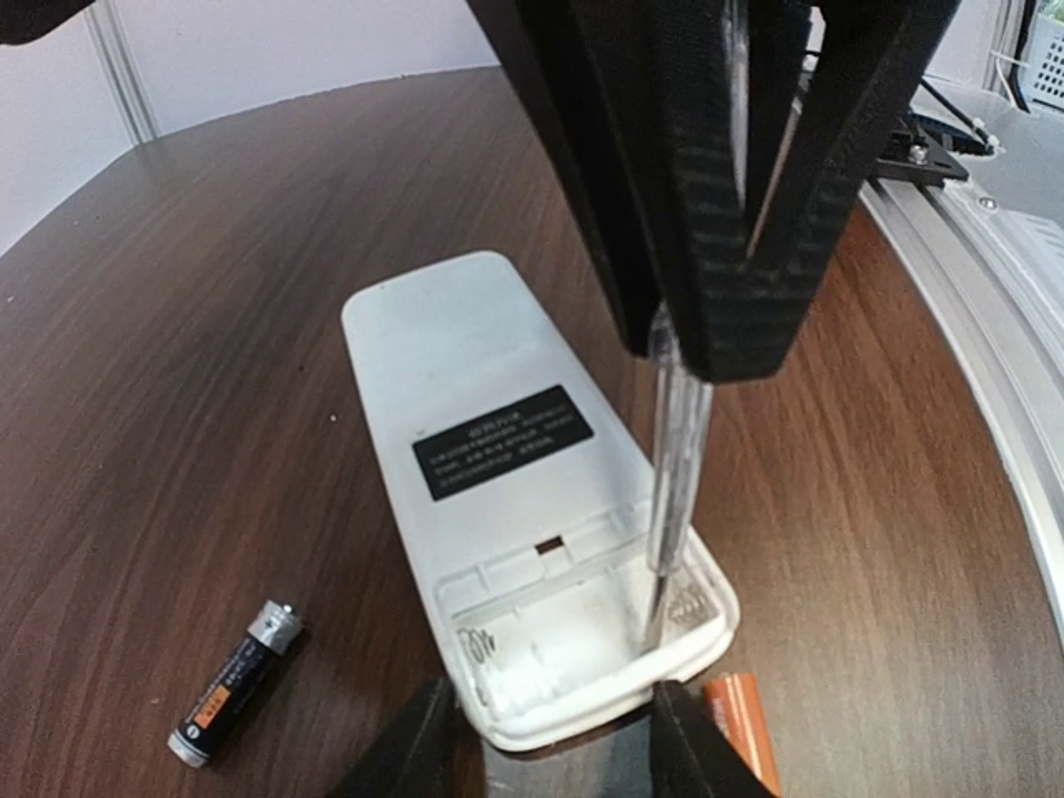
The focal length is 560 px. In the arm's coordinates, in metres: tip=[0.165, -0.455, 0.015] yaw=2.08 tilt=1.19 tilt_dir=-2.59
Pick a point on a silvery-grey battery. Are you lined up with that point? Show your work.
Silvery-grey battery: pixel (208, 724)
Where the gripper would land, going straight down: (551, 704)
Error right in the picture: about -0.070 m
Error up in the picture: about -0.011 m
Picture right, in the arm's axes = (cos(yaw), sin(yaw)) = (cos(2.08), sin(2.08)) = (-0.487, 0.873)
Picture up, in the arm's axes = (-sin(yaw), cos(yaw)) = (-0.873, -0.487)
Move = error right * picture right + error up * picture up = -0.070 * (-0.487, 0.873) + (-0.011) * (-0.873, -0.487) = (0.044, -0.056) m
Goal = tip + move = (0.165, -0.455) + (0.044, -0.056) = (0.209, -0.511) m
Length of the move = sqrt(0.044^2 + (-0.056)^2) = 0.071 m
Lined up (within 0.02 m)? 0.071 >= 0.02, so no
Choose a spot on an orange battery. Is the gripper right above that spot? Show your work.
Orange battery: pixel (733, 699)
Where the gripper would land, going straight down: (551, 704)
Error right in the picture: about 0.033 m
Error up in the picture: about -0.001 m
Picture right, in the arm's axes = (cos(yaw), sin(yaw)) = (cos(2.08), sin(2.08)) = (-0.487, 0.873)
Picture up, in the arm's axes = (-sin(yaw), cos(yaw)) = (-0.873, -0.487)
Move = error right * picture right + error up * picture up = 0.033 * (-0.487, 0.873) + (-0.001) * (-0.873, -0.487) = (-0.015, 0.029) m
Goal = tip + move = (0.165, -0.455) + (-0.015, 0.029) = (0.150, -0.426) m
Length of the move = sqrt((-0.015)^2 + 0.029^2) = 0.033 m
Lined up (within 0.02 m)? 0.033 >= 0.02, so no
